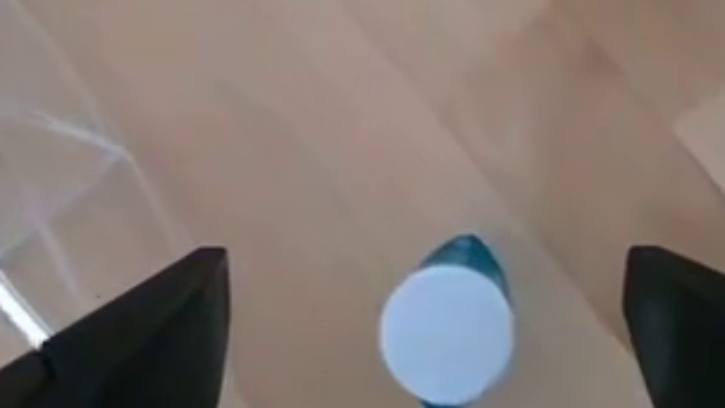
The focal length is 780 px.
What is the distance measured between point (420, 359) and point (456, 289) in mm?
13

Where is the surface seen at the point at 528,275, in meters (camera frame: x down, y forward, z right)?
(0.019, 0.216, 0.046)

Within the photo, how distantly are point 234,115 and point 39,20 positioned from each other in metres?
0.072

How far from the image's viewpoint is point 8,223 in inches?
9.31

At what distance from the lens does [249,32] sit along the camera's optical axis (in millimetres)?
231

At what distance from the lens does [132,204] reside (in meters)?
0.232

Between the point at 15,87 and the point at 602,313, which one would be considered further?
the point at 15,87

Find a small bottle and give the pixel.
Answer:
(444, 332)

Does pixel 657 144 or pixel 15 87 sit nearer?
pixel 657 144

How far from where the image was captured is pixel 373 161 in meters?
0.224

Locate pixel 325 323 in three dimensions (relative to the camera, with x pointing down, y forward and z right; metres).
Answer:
(0.033, 0.222, -0.010)

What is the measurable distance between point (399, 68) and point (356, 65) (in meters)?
0.013

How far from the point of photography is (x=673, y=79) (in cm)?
21.5

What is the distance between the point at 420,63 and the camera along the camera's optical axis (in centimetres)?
22.4

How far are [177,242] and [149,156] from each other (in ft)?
0.090

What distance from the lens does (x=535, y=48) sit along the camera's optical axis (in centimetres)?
22.1

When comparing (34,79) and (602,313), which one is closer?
(602,313)

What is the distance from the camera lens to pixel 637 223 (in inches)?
8.42
